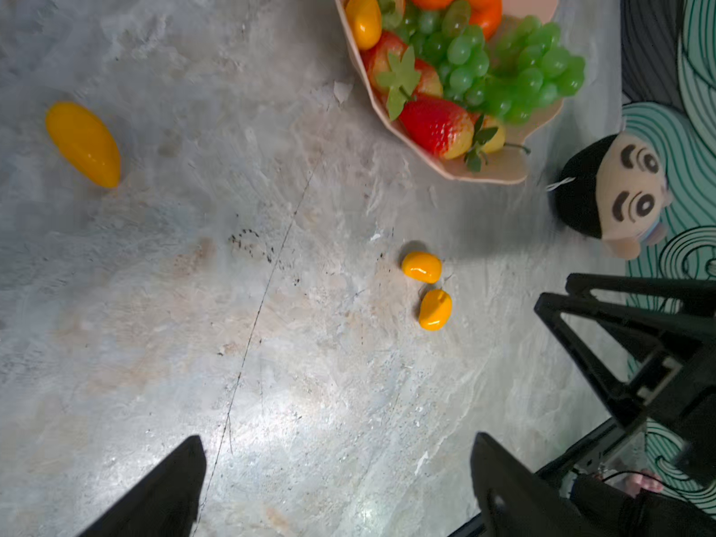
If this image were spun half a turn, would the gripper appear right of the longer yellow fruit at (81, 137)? No
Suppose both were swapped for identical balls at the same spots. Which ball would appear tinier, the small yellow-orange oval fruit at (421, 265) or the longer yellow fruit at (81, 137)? The small yellow-orange oval fruit
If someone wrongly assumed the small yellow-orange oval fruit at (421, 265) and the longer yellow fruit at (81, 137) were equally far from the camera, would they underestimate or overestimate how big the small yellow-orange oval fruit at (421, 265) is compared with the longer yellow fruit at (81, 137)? Underestimate
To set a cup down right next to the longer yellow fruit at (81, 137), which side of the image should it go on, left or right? Left
